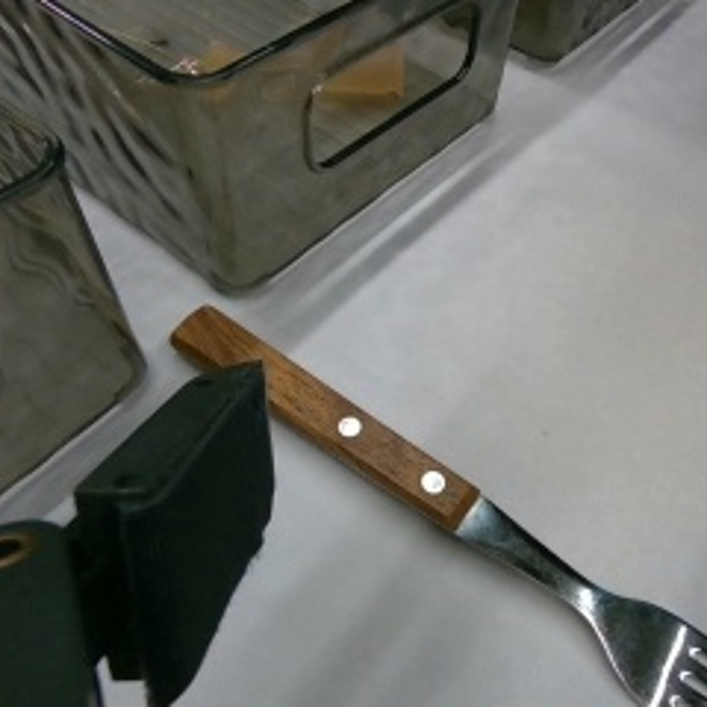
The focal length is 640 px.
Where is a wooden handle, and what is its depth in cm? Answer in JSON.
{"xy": [213, 343], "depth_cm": 18.0}
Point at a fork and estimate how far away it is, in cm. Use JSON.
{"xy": [676, 670], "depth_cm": 15.1}
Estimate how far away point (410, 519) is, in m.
0.168
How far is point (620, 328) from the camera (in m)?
0.214
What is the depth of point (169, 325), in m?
0.194
